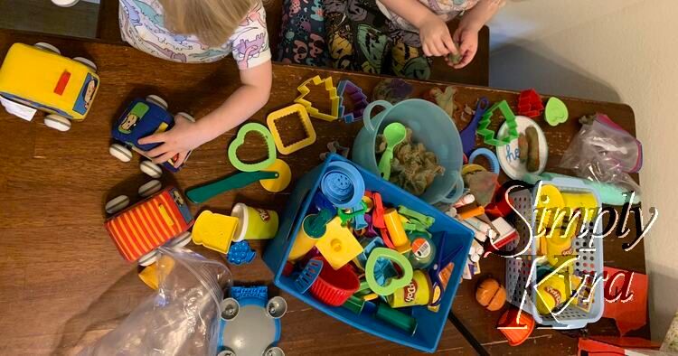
| larger physical object the green cutter at 227,185 or the white plastic basket | white plastic basket |
| the green cutter at 227,185 distance from lens (inches) | 43.4 |
| the teal plastic bowl z-depth (inches) | 45.9 |
| the clear plastic bag at 604,153 physical width (inches) | 5.8 |
| width of the blue plastic bin in scene (inches) | 12.4 |
| distant one of the blue plastic bin, the white plastic basket | white plastic basket |
| the white plastic basket measured width (inches) | 7.2 |
